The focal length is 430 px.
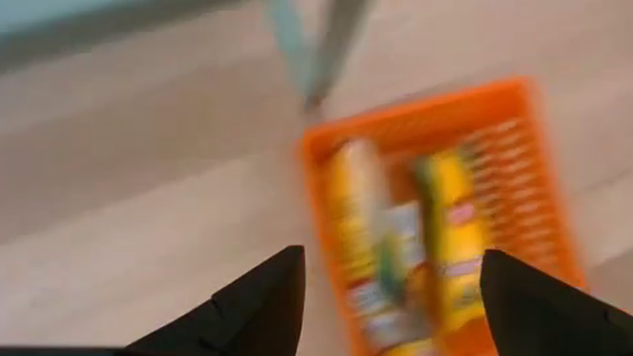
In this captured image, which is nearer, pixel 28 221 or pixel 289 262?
pixel 289 262

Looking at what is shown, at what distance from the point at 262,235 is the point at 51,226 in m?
0.107

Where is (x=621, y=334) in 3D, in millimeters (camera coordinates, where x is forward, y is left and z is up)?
(60, -46, -23)

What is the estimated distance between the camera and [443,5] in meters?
0.289

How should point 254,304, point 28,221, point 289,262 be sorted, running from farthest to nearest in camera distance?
1. point 28,221
2. point 289,262
3. point 254,304

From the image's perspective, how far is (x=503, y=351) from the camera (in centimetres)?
9.0

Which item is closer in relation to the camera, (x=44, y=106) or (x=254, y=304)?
(x=254, y=304)

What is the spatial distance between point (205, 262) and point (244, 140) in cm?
7.3

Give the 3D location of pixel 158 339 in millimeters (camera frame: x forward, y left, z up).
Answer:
(62, 22, -23)

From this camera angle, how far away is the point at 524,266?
8.9cm

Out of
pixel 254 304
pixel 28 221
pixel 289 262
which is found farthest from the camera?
pixel 28 221

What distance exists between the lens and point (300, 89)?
26.4 centimetres

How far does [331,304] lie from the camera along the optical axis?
26.0 cm

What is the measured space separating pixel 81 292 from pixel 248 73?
149mm

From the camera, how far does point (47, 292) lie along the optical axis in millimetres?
227

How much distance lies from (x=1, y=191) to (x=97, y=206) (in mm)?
44

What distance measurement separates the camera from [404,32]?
28.2cm

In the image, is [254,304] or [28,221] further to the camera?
[28,221]

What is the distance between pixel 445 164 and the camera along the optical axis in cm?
26.0

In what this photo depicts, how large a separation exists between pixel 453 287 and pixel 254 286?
19.7cm

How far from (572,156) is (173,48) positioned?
283 millimetres

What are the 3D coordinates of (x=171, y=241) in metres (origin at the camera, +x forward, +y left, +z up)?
(0.242, 0.079, -0.035)

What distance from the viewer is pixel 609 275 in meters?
0.307
